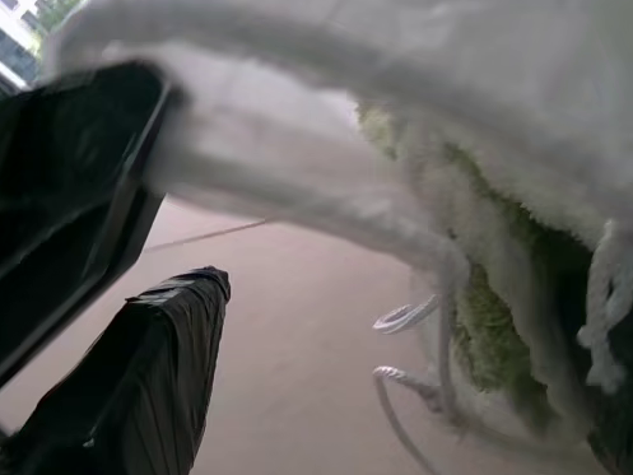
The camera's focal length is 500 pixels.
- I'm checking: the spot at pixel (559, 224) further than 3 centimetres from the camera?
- Yes
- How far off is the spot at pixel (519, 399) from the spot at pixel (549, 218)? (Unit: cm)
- The distance is about 3.9 centimetres.
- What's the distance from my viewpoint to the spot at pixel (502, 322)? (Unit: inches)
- It's roughly 3.3 inches from the lens.
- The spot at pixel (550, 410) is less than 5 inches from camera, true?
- Yes
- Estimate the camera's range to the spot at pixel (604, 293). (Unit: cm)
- Estimated at 6.8 centimetres.
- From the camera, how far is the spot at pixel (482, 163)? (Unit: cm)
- Roughly 7.4 centimetres.
